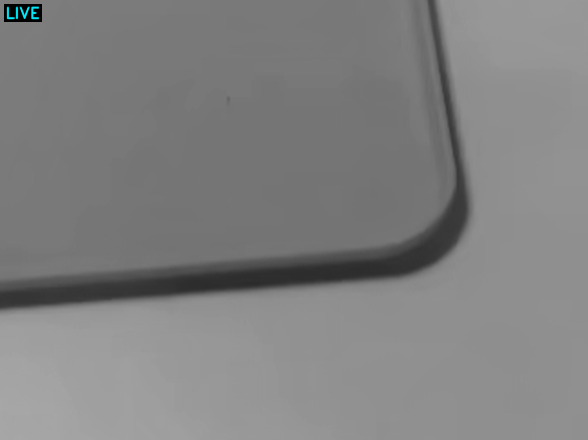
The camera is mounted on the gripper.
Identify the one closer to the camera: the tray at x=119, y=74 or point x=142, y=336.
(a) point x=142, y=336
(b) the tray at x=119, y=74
a

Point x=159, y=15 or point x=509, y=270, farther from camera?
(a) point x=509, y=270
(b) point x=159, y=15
b

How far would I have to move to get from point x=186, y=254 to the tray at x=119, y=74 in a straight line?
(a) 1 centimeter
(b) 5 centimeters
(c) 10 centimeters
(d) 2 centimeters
c

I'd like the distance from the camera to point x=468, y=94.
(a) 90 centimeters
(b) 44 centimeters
b

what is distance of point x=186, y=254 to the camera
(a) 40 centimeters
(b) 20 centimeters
a

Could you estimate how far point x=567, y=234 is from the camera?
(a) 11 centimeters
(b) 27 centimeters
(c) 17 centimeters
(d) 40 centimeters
d

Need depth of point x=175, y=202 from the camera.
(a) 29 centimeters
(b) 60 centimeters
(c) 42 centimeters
c

